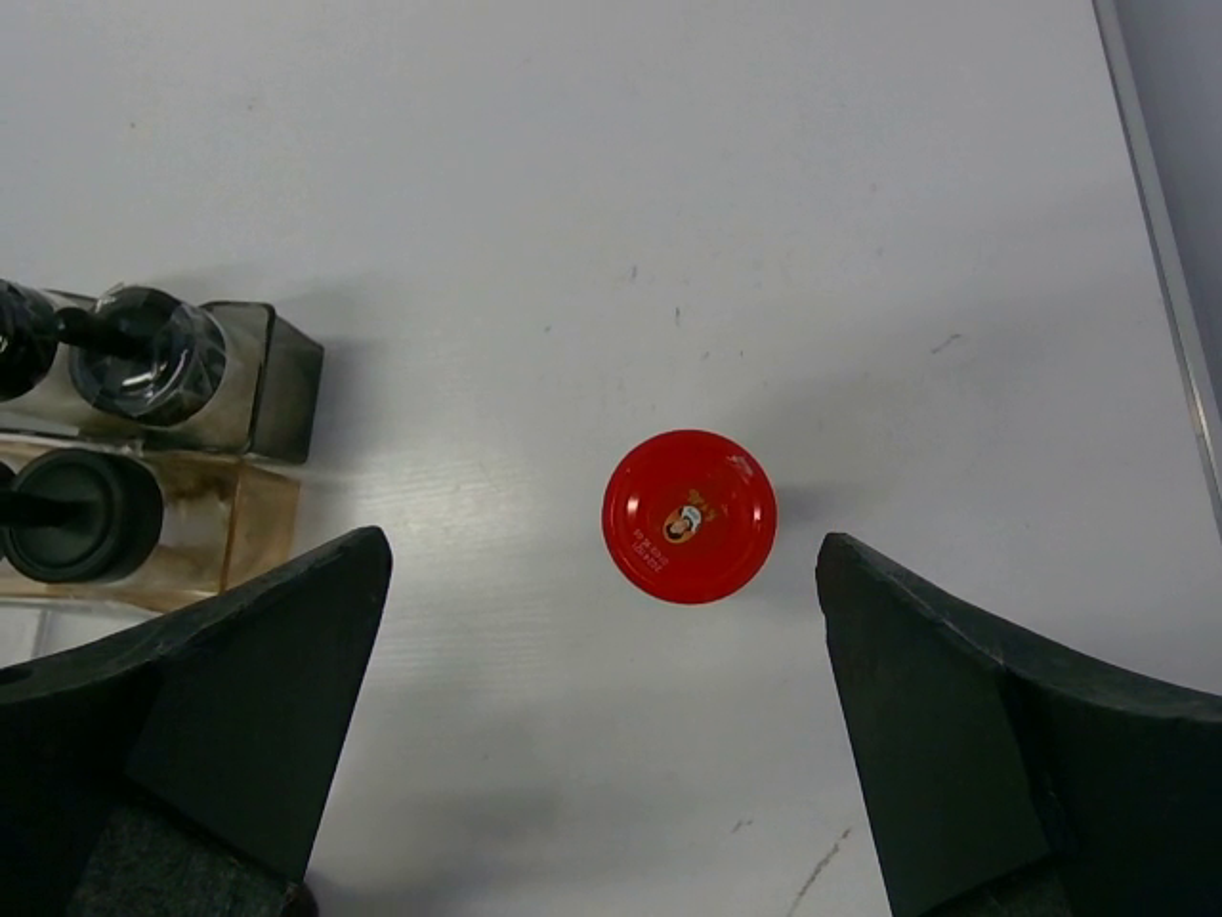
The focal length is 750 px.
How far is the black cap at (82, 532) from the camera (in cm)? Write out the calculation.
Real span ~ 5.8 cm
Opposite edges: (82, 449), (82, 581)
Span in pixels = 581 - 449 = 132 px
Depth = focal length * real span / span in pixels = 750 * 5.8 / 132 = 33.0 cm
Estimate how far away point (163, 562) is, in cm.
36.1
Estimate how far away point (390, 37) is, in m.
0.480
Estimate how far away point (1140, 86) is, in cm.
43.8
